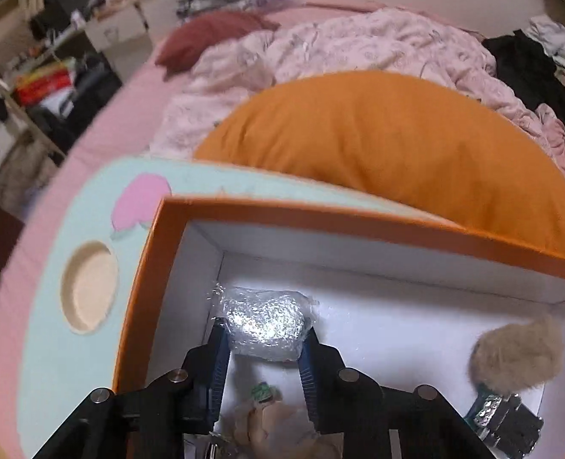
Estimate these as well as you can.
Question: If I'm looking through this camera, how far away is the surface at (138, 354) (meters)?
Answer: 0.088

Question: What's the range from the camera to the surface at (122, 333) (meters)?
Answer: 0.083

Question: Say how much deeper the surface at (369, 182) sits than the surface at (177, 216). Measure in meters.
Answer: 0.031

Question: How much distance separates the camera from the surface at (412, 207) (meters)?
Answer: 0.134

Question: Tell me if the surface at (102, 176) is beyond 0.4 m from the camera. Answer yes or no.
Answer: No

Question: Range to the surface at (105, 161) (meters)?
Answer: 0.541

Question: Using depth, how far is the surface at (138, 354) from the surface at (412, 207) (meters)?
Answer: 0.153

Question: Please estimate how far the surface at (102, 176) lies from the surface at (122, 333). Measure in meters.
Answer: 0.177

